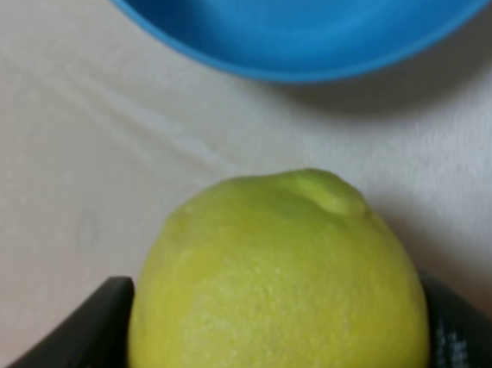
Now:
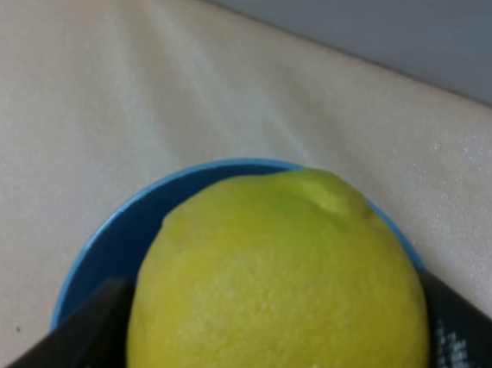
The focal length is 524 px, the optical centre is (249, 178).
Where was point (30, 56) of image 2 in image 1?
out of view
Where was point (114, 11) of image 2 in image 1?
out of view
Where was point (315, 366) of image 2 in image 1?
moved
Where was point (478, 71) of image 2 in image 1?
out of view
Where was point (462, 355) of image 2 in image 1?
on the gripper
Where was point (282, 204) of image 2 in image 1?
moved
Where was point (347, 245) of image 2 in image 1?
moved
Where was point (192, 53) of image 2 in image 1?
out of view
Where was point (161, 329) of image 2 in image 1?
moved
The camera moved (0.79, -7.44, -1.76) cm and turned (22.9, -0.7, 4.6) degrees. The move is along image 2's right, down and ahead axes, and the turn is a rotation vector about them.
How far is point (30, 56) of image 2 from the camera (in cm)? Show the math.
Same point in image 1: out of view, so can't triangulate
Depth by eye ≈ 23.2 cm
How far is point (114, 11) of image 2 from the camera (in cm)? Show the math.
Same point in image 1: out of view, so can't triangulate
Depth by eye ≈ 23.4 cm
